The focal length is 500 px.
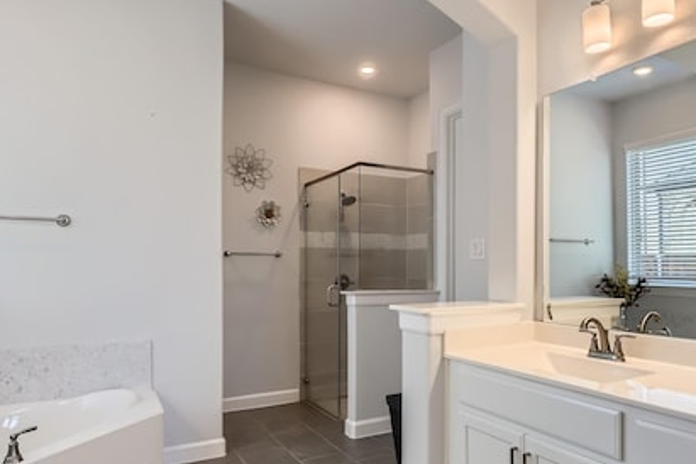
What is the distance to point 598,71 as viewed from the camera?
80.2 inches

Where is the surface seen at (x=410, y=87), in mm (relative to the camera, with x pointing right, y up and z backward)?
(580, 1284, -4606)

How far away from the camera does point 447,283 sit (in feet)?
11.3

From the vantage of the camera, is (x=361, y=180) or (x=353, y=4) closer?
(x=353, y=4)

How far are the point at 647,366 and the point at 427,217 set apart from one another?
233 cm

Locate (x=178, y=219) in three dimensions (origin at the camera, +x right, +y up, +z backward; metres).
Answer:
(-1.02, 0.06, -3.16)

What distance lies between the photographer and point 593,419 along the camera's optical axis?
4.32 feet

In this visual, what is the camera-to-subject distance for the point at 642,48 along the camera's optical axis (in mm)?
1863

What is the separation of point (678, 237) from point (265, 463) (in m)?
2.50

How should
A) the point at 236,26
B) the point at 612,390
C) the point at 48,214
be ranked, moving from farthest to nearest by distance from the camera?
the point at 236,26 → the point at 48,214 → the point at 612,390

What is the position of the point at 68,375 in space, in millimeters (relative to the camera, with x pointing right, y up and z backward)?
(-1538, -804, -2849)

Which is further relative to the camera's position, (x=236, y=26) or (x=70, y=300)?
(x=236, y=26)

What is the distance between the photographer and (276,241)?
170 inches

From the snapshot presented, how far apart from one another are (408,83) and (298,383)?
2.81 m

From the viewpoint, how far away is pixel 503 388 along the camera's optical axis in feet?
5.39

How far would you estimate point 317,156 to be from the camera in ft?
14.8

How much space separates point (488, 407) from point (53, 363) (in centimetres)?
239

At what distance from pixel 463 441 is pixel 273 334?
2.65 meters

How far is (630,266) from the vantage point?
188 cm

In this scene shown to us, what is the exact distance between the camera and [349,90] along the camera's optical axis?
470cm

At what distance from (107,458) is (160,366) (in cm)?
90

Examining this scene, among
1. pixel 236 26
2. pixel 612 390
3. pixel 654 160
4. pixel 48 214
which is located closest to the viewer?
pixel 612 390

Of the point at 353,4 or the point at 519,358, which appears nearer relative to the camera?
the point at 519,358
